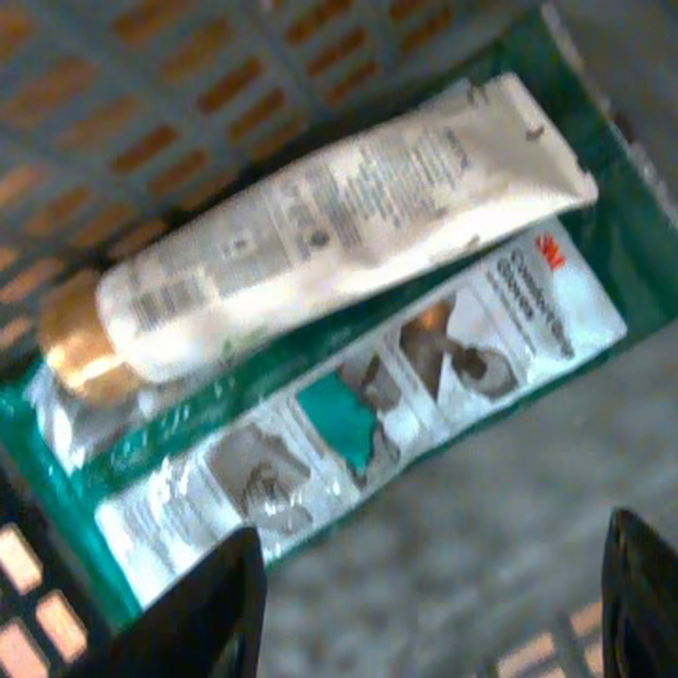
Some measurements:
(1) Compute the distance from the fingertips to the gold cap.
Solution: Approx. 18.3cm.
